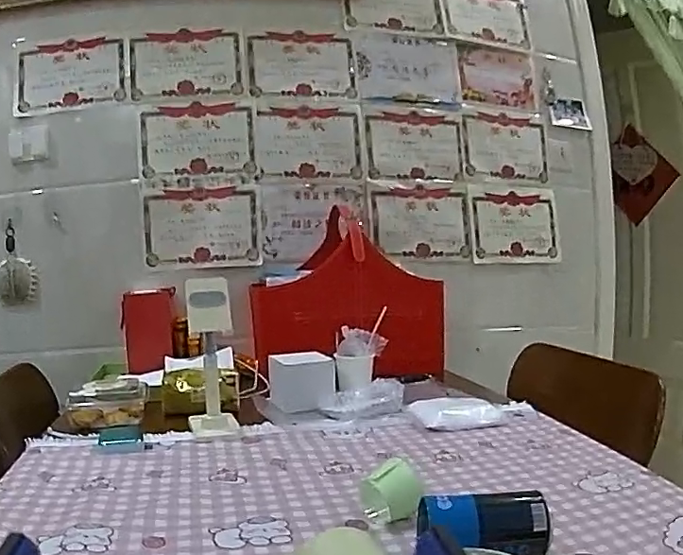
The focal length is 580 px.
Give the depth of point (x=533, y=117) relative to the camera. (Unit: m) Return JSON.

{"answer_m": 1.58}

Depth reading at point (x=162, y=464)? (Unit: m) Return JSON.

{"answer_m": 0.71}

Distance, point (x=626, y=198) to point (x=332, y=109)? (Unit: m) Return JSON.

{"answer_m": 1.57}

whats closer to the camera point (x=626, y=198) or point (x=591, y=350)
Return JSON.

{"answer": "point (x=591, y=350)"}

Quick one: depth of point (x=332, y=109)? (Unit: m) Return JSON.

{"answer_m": 1.43}

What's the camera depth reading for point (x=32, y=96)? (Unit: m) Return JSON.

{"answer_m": 1.24}

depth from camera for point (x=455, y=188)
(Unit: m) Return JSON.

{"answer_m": 1.52}

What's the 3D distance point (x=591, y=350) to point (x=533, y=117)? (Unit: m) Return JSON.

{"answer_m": 0.69}

